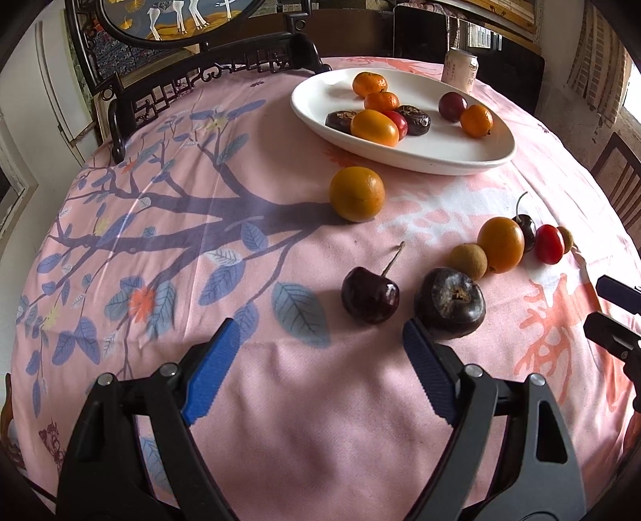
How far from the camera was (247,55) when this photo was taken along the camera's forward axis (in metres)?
0.310

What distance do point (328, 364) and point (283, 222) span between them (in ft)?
0.315

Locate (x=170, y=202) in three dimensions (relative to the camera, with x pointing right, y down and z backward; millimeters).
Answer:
(-134, -46, -187)

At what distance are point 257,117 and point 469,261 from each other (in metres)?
0.260

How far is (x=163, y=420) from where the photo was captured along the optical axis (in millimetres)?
46

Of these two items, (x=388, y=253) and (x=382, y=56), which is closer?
(x=388, y=253)

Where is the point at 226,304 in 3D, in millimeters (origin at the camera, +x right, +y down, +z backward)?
(-55, 29, -134)

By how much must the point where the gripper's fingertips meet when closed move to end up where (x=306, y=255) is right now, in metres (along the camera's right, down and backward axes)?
(-0.009, -0.034, -0.021)

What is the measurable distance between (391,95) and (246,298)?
243 millimetres

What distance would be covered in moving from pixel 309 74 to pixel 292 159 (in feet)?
0.970

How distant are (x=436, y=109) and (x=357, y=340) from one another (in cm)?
30.8

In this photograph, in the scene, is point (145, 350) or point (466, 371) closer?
point (466, 371)

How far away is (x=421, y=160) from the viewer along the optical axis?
153mm

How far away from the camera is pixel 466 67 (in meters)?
0.283

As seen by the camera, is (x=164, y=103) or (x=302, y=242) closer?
(x=302, y=242)

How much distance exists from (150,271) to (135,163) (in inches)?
7.94

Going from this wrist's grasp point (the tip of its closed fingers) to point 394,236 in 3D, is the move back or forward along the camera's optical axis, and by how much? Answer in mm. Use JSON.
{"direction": "forward", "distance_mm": 27}

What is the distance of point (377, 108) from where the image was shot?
22.0 cm

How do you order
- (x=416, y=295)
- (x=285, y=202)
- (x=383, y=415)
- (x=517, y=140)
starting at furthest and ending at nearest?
(x=517, y=140) > (x=285, y=202) > (x=416, y=295) > (x=383, y=415)

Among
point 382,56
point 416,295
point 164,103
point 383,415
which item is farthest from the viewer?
point 382,56

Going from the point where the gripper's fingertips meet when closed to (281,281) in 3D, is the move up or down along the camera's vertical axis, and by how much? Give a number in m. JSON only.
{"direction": "up", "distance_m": 0.019}

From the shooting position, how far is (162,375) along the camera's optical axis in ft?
0.213

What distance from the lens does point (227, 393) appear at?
106 mm

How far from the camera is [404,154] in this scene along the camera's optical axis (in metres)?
0.154

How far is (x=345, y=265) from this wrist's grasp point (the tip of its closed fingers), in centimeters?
3.6

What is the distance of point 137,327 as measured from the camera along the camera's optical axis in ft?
0.407

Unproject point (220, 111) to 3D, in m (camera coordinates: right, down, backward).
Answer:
(-0.138, -0.196, -0.276)
